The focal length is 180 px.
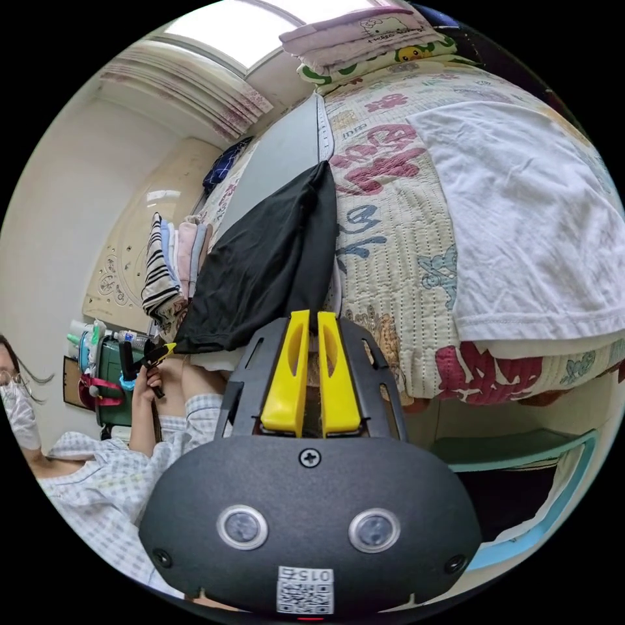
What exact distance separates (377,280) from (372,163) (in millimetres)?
241

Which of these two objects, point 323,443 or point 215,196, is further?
point 215,196

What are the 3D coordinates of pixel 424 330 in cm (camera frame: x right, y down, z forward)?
(12.0, 1.4, 17.1)

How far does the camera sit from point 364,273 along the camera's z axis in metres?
0.219

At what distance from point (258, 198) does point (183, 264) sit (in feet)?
1.337

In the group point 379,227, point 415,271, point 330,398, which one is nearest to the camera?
point 330,398

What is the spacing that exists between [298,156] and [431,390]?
598 mm

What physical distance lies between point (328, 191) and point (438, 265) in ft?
0.769

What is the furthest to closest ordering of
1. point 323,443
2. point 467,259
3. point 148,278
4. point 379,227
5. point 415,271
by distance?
point 148,278 → point 379,227 → point 415,271 → point 467,259 → point 323,443

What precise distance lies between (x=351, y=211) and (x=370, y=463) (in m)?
0.309

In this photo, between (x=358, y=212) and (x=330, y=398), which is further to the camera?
(x=358, y=212)

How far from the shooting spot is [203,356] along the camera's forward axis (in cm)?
41.2

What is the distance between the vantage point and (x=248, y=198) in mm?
509

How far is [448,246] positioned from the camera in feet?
0.525

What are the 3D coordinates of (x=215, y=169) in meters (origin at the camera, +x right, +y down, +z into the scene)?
(-0.819, -1.278, 1.171)

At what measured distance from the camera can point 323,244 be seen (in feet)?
0.815

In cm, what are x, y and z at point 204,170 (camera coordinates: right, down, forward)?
(-105.5, -145.6, 130.3)

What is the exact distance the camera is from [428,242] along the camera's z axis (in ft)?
0.578

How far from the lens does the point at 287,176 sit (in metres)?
0.393

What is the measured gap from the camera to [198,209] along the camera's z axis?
1293mm

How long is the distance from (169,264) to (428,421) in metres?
1.049

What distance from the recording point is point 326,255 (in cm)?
23.8

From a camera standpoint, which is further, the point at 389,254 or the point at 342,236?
the point at 342,236
